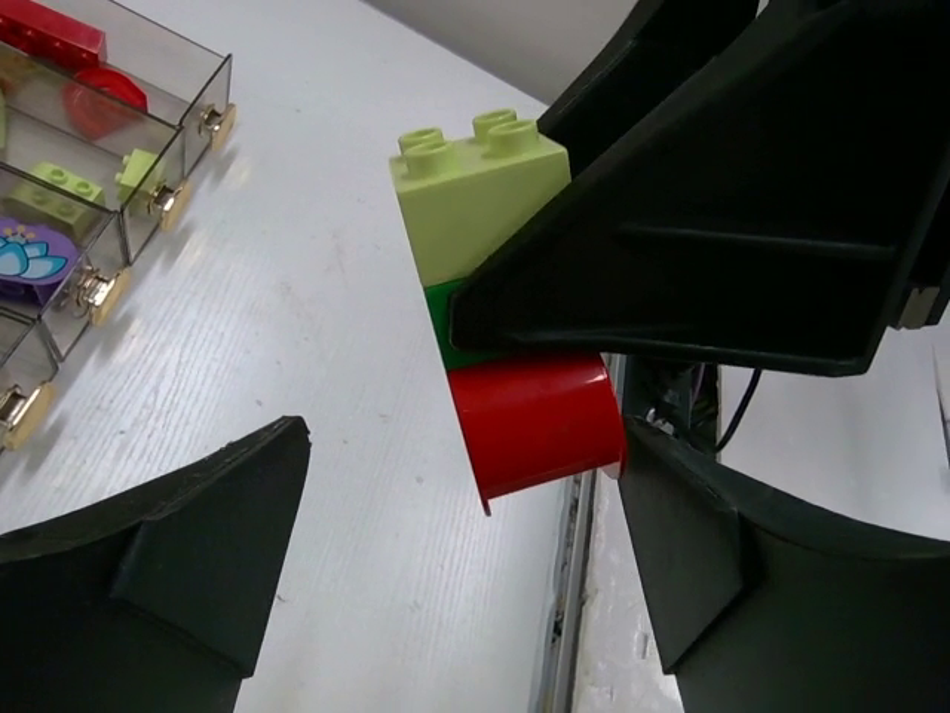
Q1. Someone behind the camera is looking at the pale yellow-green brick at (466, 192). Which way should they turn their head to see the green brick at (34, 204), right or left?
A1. left

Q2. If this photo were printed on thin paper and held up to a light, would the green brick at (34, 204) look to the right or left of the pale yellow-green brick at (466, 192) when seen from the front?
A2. left

